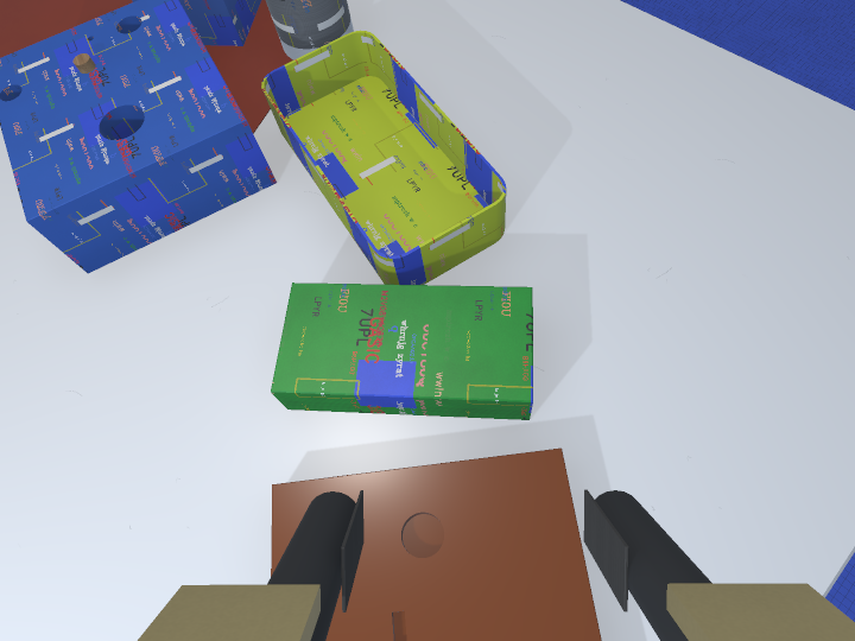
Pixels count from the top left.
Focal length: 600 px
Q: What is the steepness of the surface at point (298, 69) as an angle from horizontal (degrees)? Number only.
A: 90
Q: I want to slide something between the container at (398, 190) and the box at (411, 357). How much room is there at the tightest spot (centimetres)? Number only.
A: 1.2
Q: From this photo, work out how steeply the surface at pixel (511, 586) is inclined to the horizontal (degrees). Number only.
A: 0
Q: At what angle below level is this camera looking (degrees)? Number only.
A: 63
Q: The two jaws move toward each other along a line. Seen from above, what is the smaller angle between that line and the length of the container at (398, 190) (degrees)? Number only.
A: 59
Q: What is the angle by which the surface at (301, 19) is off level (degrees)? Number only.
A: 90
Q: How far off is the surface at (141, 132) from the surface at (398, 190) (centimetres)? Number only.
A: 17.7
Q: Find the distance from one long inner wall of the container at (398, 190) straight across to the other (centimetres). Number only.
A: 9.2
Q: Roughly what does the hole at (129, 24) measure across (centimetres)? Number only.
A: 2.0
